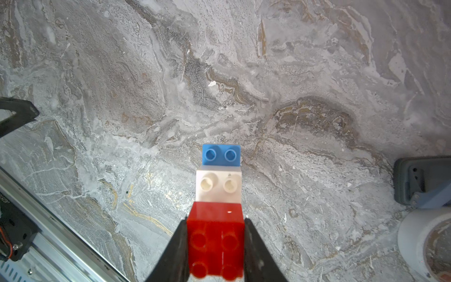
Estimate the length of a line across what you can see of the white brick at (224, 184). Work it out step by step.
Actual span ≈ 3.0 cm
Endpoints: (196, 183), (241, 185)
Apparent span = √((241 - 196)² + (185 - 183)²) = 45 px
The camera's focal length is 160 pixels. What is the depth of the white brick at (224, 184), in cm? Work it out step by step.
Distance from the camera = focal length × actual span / apparent span = 160 × 3.0 / 45 = 10.7 cm
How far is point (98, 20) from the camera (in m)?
0.270
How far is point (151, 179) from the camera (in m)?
0.261
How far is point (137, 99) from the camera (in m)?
0.263
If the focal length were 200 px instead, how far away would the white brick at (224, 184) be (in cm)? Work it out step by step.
Distance from the camera = focal length × actual span / apparent span = 200 × 3.0 / 45 = 13.3 cm
